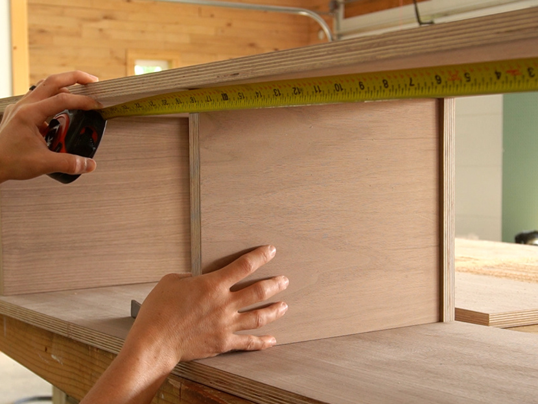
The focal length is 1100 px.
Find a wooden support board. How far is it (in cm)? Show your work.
Pixel: (329, 209)
Edge pixels: (199, 132), (439, 274)
Size in the image = √((439 - 199)² + (274 - 132)²) = 279 px
Physical size ≈ 30.9 cm
Distance from the camera = focal length · physical size / size in the image = 1100 · 30.9 / 279 = 121.8 cm
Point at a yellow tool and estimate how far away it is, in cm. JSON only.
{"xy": [347, 88], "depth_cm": 102.1}
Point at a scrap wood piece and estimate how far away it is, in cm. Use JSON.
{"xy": [527, 301], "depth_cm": 140.9}
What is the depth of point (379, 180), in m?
1.243
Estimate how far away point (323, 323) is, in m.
1.213
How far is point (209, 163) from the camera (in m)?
1.154
